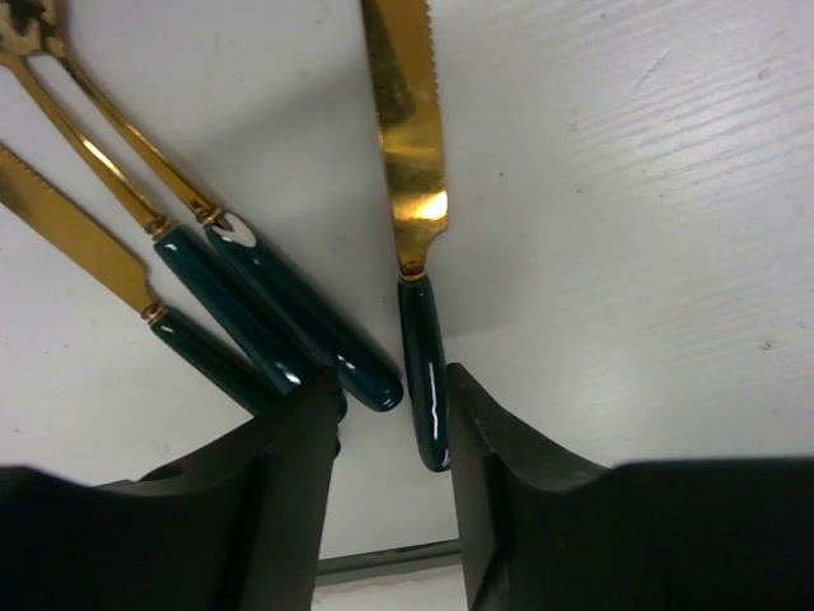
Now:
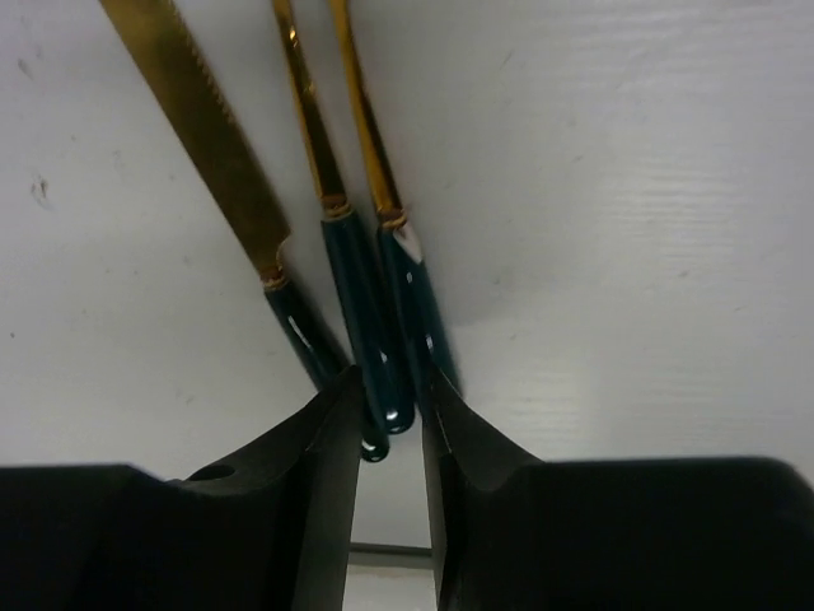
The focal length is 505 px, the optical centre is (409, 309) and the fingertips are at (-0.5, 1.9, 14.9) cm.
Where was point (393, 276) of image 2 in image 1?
[239, 267]
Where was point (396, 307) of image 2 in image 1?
[260, 294]
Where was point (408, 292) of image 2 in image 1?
[263, 274]
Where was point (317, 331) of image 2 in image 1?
[210, 350]
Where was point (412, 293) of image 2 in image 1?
[267, 273]
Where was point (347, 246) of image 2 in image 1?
[185, 258]
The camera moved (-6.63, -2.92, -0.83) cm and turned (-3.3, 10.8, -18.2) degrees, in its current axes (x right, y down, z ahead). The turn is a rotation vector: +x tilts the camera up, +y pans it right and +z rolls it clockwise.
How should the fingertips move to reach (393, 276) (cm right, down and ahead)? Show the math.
In image 1: (239, 267)
Lens distortion: small
Without the rotation = (239, 267) rotated by (3.3, -10.8, 18.2) degrees = (153, 161)
Shift in x = 153 - 393 = -240 px
Pixels from centre = 153 - 409 = -256 px
Depth = (focal length * move right - pixels from centre * move ahead) / shift = (505 * (-6.63) - (-256) * (-0.83)) / (-240) = (-3348.15 - 212.48) / (-240) = -3560.63 / (-240) = 14.8 cm
Right of the camera = (x - centre x) * depth / focal length = (393 - 409) * 14.8 / 505 = -0.5 cm
Down from the camera = (y - centre y) * depth / focal length = (276 - 309) * 14.8 / 505 = -1.0 cm
From the fingertips = (right, down, depth) - fingertips = (-0.5, -1.0, 14.8) - (-0.5, 1.9, 14.9) = (0.0, -2.9, -0.1) cm
If I closed now, would that point be between the fingertips? no
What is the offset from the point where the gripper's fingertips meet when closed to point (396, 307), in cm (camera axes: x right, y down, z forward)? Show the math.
In image 1: (260, 294)
Lens distortion: small
Without the rotation = (260, 294) rotated by (3.3, -10.8, 18.2) degrees = (168, 197)
Shift in x = 168 - 396 = -228 px
Pixels from centre = 168 - 409 = -241 px
Depth = (focal length * move right - pixels from centre * move ahead) / shift = (505 * (-6.63) - (-241) * (-0.83)) / (-228) = (-3348.15 - 200.03) / (-228) = -3548.18 / (-228) = 15.6 cm
Right of the camera = (x - centre x) * depth / focal length = (396 - 409) * 15.6 / 505 = -0.4 cm
Down from the camera = (y - centre y) * depth / focal length = (307 - 309) * 15.6 / 505 = -0.1 cm
From the fingertips = (right, down, depth) - fingertips = (-0.4, -0.1, 15.6) - (-0.5, 1.9, 14.9) = (0.1, -2.0, 0.7) cm
If I closed now, would that point be between the fingertips? no
